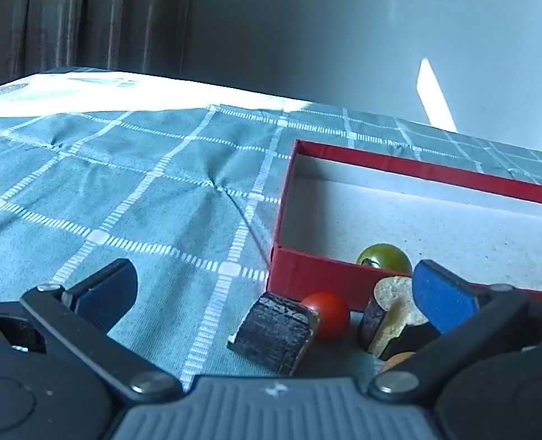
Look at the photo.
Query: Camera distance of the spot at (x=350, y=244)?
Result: About 29.1 cm.
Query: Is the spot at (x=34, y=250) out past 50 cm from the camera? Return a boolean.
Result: false
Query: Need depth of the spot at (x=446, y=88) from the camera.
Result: About 103.3 cm from the camera.
